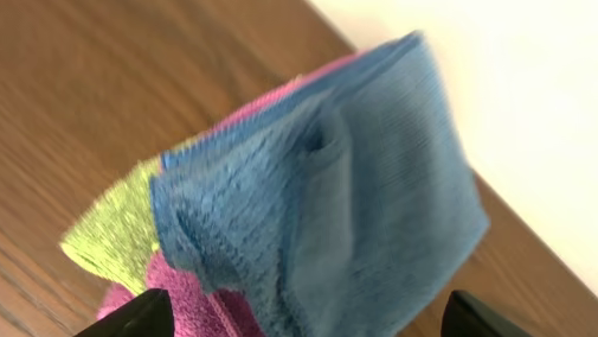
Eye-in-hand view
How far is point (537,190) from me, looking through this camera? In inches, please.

13.4

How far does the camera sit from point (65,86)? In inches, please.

9.5

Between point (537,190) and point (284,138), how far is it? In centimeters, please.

28.9

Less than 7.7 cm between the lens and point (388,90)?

no

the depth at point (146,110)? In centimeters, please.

25.4

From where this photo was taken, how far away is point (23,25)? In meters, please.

0.242

